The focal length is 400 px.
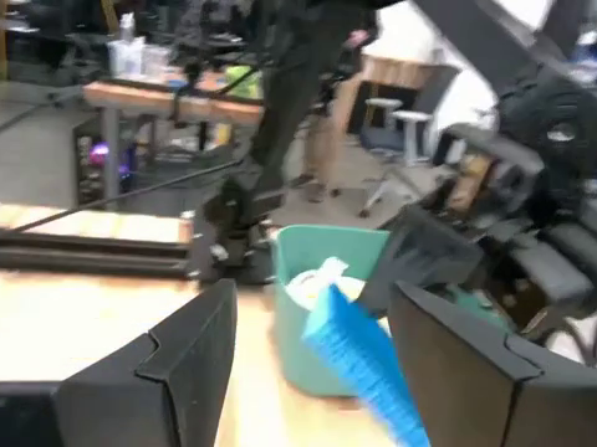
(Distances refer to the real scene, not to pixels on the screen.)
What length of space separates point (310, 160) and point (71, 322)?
284.1cm

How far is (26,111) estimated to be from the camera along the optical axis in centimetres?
375.9

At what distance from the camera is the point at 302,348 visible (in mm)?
405

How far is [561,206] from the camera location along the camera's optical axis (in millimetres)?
294

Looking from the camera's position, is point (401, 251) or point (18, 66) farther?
point (18, 66)

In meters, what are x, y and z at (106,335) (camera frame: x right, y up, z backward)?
(-0.219, -0.128, -0.447)

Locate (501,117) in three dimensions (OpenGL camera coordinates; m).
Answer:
(0.149, 0.078, -0.301)

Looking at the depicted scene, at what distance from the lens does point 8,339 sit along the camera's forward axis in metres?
0.414

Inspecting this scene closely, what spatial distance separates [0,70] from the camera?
3.667 m

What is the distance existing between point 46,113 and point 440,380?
4.719 meters

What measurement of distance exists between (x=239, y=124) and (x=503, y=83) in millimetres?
1526

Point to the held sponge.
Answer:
(363, 364)

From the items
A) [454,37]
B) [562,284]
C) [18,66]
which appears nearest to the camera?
[562,284]

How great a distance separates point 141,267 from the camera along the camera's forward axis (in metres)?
0.550

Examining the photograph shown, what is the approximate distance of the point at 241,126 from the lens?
68.63 inches

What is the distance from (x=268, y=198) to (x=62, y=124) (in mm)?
3982

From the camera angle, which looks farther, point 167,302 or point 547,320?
point 167,302

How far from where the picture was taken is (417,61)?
4444 millimetres
